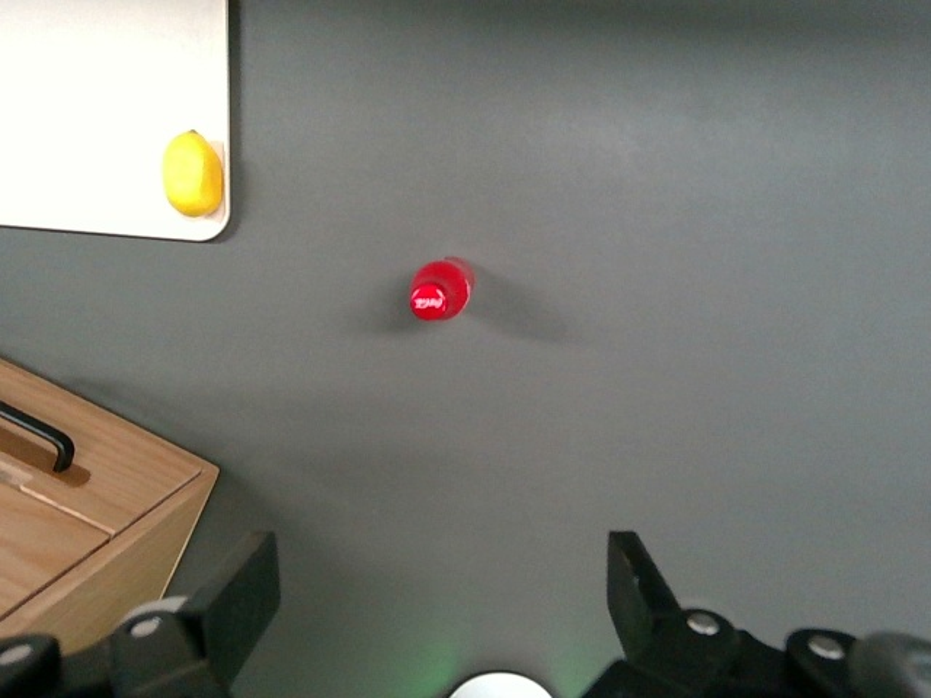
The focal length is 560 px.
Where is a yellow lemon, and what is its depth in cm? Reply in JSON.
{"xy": [192, 167], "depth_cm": 54.3}
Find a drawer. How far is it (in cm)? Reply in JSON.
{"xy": [44, 541], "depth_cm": 44.7}
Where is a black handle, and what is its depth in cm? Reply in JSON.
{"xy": [60, 439], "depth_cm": 51.2}
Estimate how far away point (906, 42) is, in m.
0.541
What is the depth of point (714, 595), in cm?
66.9
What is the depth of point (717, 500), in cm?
64.4
